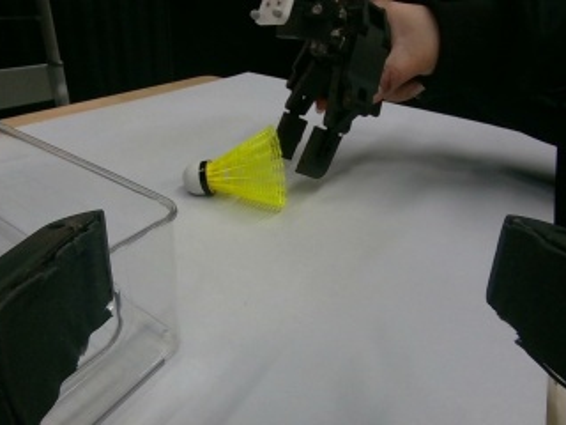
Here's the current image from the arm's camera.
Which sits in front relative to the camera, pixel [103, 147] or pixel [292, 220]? Pixel [292, 220]
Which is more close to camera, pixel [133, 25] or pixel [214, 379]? Pixel [214, 379]
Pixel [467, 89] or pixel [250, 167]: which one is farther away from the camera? Pixel [467, 89]
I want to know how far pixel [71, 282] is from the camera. 71 millimeters
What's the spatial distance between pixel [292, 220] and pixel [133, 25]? 1586 millimeters
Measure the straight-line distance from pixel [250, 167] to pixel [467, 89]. 227 millimeters
